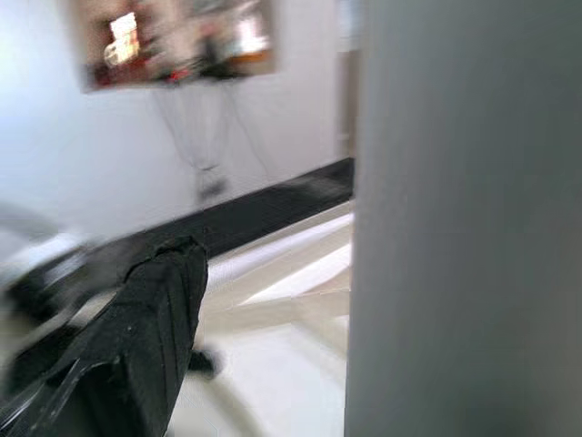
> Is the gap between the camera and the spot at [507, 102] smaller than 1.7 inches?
no
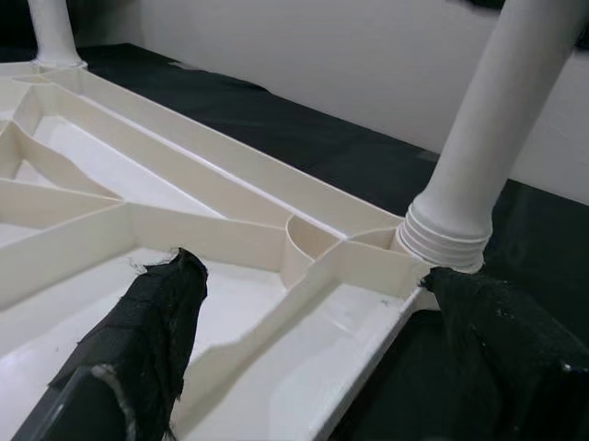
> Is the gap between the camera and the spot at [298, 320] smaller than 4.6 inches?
no
